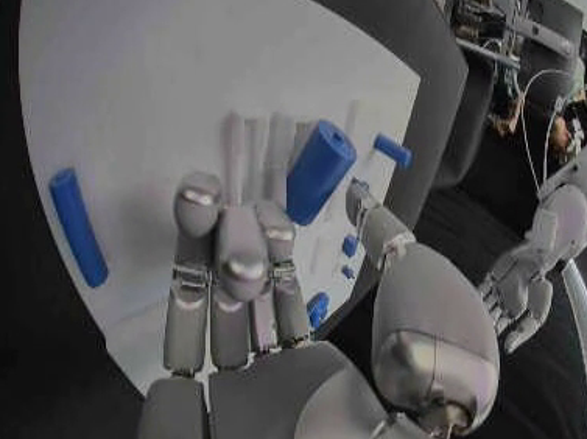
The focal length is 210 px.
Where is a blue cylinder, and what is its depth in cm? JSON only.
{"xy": [327, 153], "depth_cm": 13.1}
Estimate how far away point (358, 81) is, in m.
0.174
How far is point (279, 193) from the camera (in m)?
0.157
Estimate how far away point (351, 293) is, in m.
0.477
